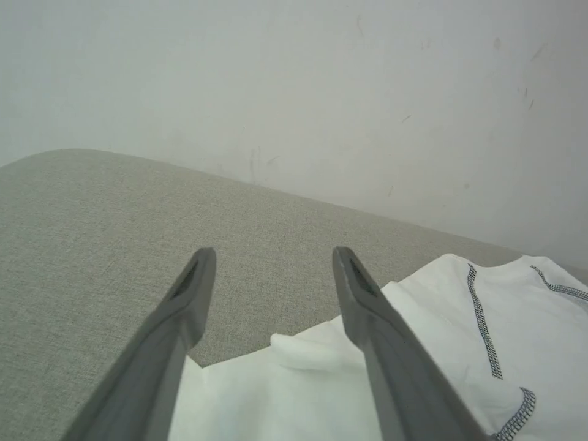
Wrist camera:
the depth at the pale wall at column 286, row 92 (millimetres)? Approx. 485 millimetres.
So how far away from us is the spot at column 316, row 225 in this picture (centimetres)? Approx. 34.8 centimetres.
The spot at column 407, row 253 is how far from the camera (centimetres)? Approx. 34.0 centimetres.
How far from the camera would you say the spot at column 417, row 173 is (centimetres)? Approx. 54.0 centimetres.
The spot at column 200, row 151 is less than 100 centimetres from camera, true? Yes.
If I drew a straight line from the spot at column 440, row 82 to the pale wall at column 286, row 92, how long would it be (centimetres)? Approx. 23.6 centimetres.
